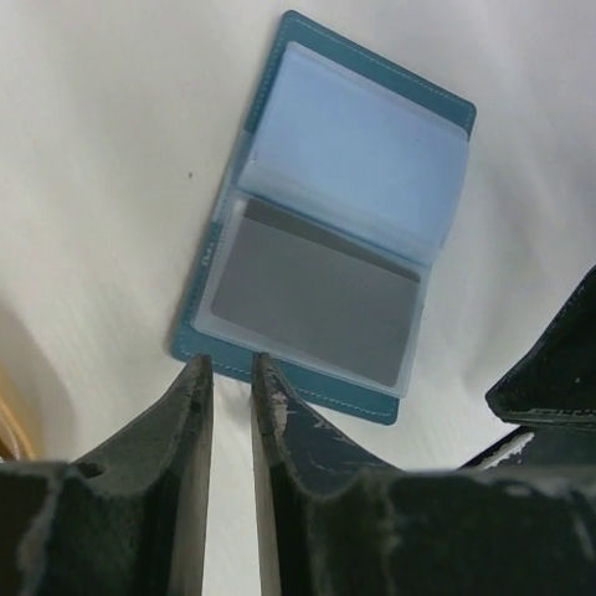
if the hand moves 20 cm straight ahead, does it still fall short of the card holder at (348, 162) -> no
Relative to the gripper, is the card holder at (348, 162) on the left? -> no
